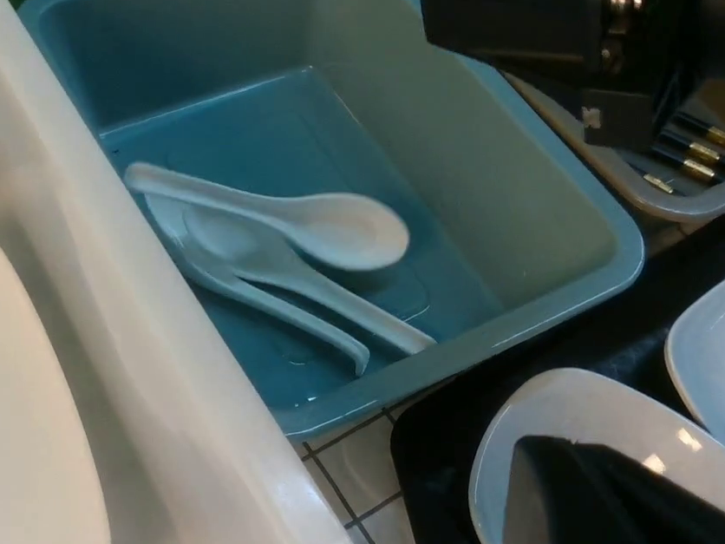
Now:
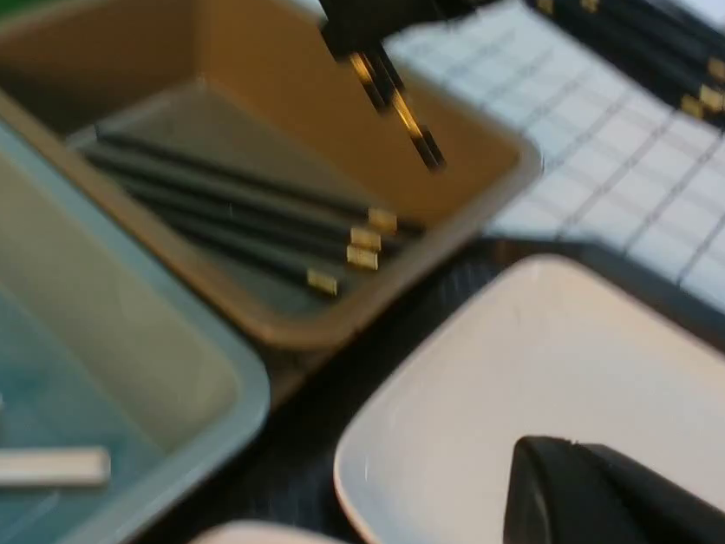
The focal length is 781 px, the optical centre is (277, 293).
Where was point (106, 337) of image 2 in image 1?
[472, 191]
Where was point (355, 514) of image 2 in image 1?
[684, 384]
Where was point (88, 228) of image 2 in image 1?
[489, 90]
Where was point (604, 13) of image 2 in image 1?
out of view
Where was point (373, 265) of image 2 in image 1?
[709, 174]
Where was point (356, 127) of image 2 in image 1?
hidden
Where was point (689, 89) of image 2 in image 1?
out of view
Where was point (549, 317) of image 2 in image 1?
out of view
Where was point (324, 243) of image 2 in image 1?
[661, 153]
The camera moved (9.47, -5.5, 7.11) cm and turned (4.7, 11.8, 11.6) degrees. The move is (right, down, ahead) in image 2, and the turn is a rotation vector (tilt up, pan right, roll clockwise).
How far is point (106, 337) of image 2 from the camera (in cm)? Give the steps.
In image 1: (472, 191)
Lens distortion: small
Corrected for the turn = (472, 191) rotated by (-4.7, -11.8, -11.6) degrees = (290, 237)
Parallax in x = 290 − 106 = 184 px
Pixels from centre = 290 − 277 = 13 px
Depth = (focal length × move right − pixels from centre × move ahead) ÷ parallax = (781 × 9.47 − 13 × 7.11) ÷ 184 = (7396.07 − 92.43) ÷ 184 = 7303.64 ÷ 184 = 39.7 cm
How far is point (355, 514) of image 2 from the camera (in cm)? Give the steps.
In image 1: (684, 384)
Lens distortion: small
Corrected for the turn = (684, 384) rotated by (-4.7, -11.8, -11.6) degrees = (515, 377)
Parallax in x = 515 − 355 = 160 px
Pixels from centre = 515 − 277 = 238 px
Depth = (focal length × move right − pixels from centre × move ahead) ÷ parallax = (781 × 9.47 − 238 × 7.11) ÷ 160 = (7396.07 − 1692.18) ÷ 160 = 5703.89 ÷ 160 = 35.6 cm
